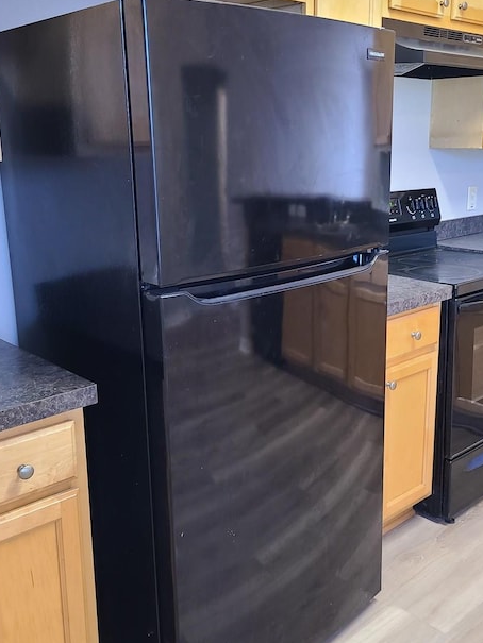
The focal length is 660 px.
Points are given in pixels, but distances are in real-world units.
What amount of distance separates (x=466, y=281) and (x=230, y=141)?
4.05 ft

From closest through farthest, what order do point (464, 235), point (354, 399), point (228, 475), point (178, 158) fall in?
point (178, 158) < point (228, 475) < point (354, 399) < point (464, 235)

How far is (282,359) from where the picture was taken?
5.00 feet

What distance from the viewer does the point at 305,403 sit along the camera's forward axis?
161 centimetres

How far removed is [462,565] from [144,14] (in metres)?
1.94

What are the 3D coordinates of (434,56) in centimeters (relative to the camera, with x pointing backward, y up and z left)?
(-223, 91, -66)

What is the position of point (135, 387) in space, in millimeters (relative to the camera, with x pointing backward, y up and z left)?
(-1411, -139, 222)

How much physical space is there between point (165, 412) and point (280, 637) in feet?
2.46

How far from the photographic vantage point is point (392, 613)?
6.57 ft

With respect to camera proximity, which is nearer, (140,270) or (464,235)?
(140,270)

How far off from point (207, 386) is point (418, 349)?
1004mm

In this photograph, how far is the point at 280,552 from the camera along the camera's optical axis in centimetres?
164

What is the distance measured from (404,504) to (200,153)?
1.53 meters

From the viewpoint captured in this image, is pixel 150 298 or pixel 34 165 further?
pixel 34 165

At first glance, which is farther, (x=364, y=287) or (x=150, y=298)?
(x=364, y=287)

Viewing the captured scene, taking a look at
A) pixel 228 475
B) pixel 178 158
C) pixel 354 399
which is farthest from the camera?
pixel 354 399

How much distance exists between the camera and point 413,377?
218 cm

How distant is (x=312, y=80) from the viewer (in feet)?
4.74

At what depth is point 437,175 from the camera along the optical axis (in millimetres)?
3071

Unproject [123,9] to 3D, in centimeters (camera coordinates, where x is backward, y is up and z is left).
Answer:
(-121, 57, 21)

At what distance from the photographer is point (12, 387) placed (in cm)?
138

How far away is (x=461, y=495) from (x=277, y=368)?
4.25 ft

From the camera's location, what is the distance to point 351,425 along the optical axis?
1769 mm
